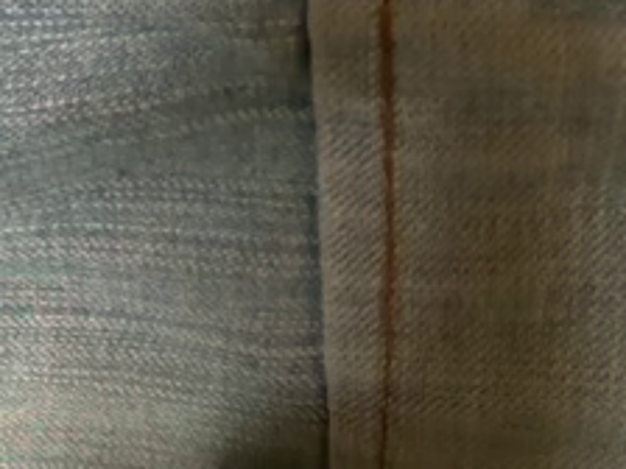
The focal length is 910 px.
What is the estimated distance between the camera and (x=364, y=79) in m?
0.092

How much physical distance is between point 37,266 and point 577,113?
0.060 meters

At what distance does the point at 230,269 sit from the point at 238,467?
0.022 metres

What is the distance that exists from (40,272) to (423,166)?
4.4 centimetres

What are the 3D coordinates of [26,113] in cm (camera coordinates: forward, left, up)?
(9.7, 3.1, 1.3)

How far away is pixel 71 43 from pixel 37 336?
0.033 metres

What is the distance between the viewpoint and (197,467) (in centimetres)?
10.2

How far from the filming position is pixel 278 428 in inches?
3.92

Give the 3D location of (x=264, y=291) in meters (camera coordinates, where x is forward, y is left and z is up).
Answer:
(0.097, 0.005, -0.006)

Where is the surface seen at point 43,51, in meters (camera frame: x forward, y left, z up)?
(0.096, 0.029, 0.020)

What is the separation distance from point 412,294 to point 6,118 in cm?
4.8

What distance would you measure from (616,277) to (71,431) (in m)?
0.062

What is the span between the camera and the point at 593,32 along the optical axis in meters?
0.090

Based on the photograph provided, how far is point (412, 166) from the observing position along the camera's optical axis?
9.3cm

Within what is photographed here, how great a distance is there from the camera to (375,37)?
0.298 feet

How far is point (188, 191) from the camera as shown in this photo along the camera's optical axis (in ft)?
0.320

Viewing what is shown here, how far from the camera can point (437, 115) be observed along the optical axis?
9.2cm

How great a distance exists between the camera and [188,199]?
9.8 cm
